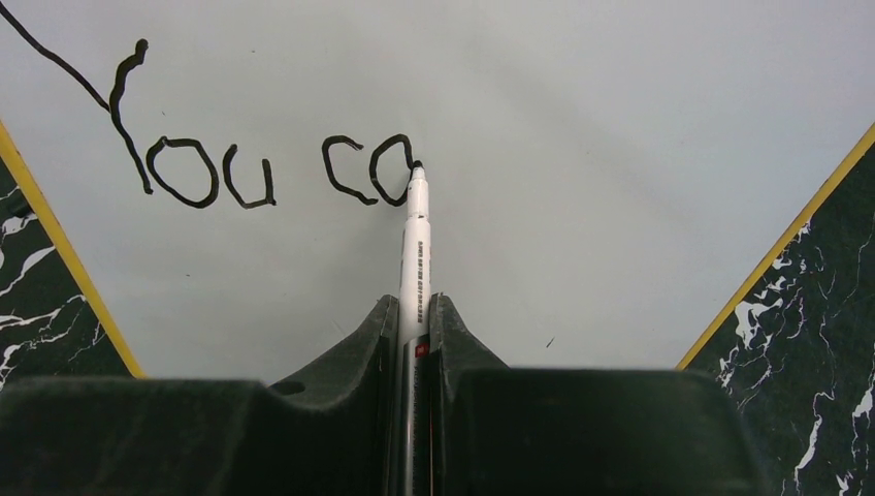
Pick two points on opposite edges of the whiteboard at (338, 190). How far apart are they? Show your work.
True span ≈ 33.3 cm
Endpoints: (42, 190), (815, 190)
Apparent span = 815 − 42 = 773 px
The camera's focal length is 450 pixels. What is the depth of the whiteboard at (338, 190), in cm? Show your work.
Distance from the camera = focal length × true span ÷ apparent span = 450 × 33.3 ÷ 773 = 19.4 cm
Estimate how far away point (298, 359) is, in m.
0.254
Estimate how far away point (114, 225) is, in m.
0.189
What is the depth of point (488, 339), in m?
0.254
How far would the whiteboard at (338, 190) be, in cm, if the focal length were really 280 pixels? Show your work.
Distance from the camera = focal length × true span ÷ apparent span = 280 × 33.3 ÷ 773 = 12.1 cm
